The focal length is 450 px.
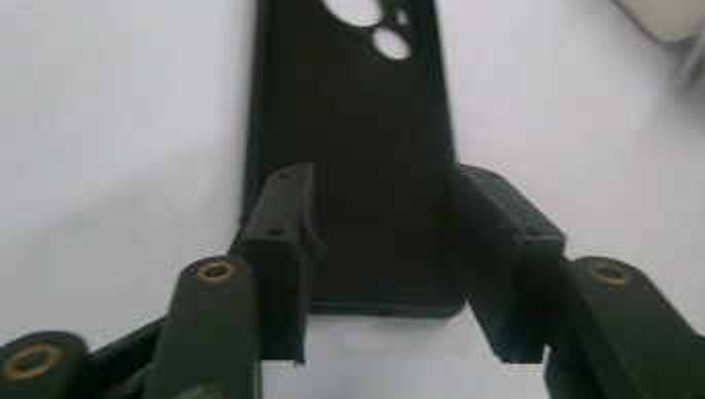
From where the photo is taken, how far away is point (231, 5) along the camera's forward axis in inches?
6.48

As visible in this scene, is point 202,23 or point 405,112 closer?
point 202,23

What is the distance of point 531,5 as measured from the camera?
0.835 ft

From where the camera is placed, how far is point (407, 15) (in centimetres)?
20.3

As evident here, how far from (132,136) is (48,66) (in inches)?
1.25

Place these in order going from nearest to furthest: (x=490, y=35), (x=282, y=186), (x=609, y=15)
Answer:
(x=282, y=186), (x=490, y=35), (x=609, y=15)

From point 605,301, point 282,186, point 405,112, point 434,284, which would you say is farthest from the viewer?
point 405,112

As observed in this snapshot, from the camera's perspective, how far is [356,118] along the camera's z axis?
0.544 feet

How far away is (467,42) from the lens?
0.217 meters

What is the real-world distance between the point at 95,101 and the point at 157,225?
4.3 cm

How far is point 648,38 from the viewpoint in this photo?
0.301m

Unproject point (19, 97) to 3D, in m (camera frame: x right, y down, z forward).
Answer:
(-0.094, -0.029, 0.121)

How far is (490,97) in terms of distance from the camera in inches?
8.21

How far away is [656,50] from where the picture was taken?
29.9cm

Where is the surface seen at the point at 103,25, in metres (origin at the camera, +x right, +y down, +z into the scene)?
(-0.080, -0.056, 0.140)

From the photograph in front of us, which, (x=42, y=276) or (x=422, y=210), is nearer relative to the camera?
(x=42, y=276)

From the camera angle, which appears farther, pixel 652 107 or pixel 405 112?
pixel 652 107

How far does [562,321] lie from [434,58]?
5.74 inches

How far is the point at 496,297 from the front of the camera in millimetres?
84

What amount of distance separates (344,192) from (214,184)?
4.2 centimetres

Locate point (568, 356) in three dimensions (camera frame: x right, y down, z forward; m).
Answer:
(0.034, 0.025, 0.072)

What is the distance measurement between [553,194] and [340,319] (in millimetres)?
121

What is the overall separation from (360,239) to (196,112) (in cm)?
6.7
